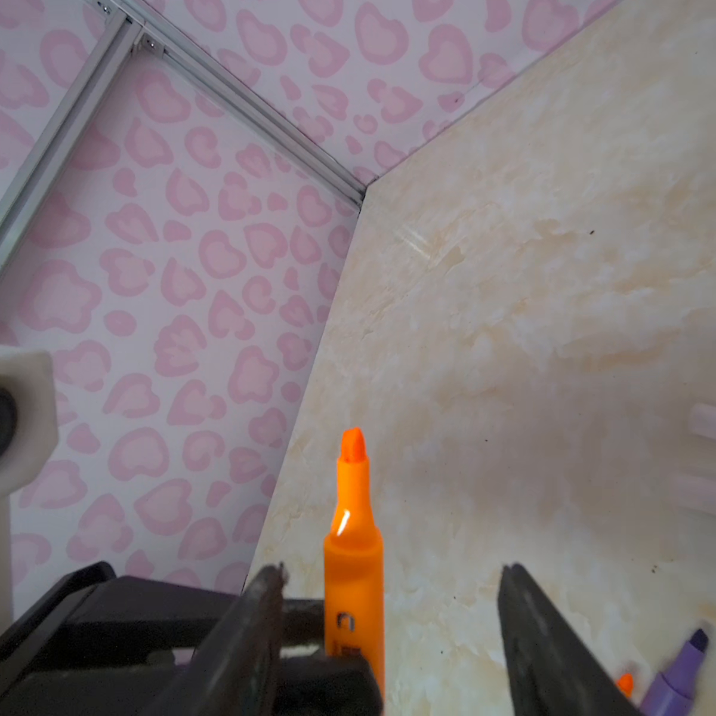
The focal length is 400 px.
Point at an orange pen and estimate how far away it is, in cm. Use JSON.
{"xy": [354, 543], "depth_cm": 9.4}
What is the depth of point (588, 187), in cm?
33.2
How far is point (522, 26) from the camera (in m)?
0.46
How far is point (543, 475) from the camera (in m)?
0.27
